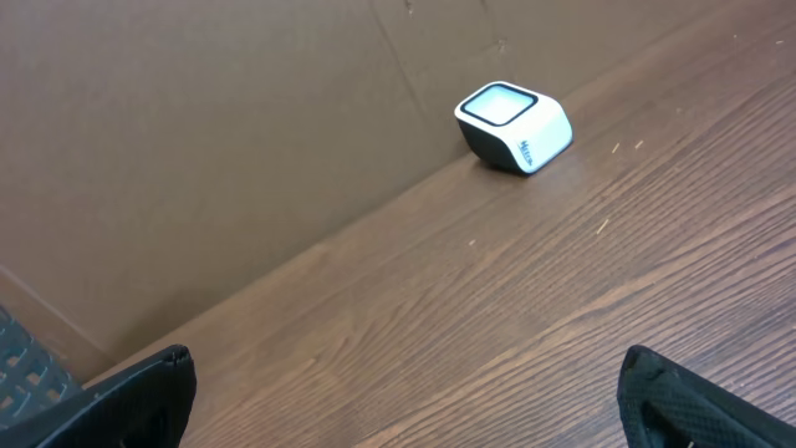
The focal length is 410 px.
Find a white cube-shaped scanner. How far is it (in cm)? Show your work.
Position in the image: (515, 126)
Edges: (473, 152), (553, 99)
Span in pixels = √((553 − 473)² + (152 − 99)²) = 96 px
Physical span ≈ 11.7 cm
Depth = focal length × physical span ÷ span in pixels = 410 × 11.7 ÷ 96 = 50.0 cm
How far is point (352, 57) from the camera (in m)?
0.562
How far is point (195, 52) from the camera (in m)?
0.524
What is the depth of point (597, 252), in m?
0.337
